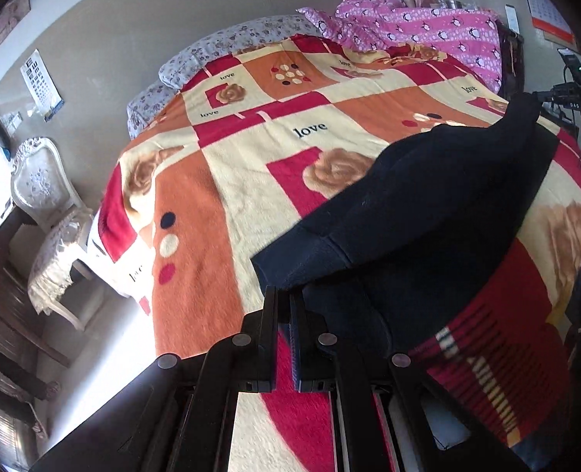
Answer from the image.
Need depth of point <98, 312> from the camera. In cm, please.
101.1 centimetres
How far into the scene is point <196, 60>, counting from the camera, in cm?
78.2 centimetres
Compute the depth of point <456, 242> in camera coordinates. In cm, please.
15.3 centimetres
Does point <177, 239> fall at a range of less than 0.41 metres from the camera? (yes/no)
yes
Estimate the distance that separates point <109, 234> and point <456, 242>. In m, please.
0.615 metres
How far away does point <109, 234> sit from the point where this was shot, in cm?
43.4 centimetres
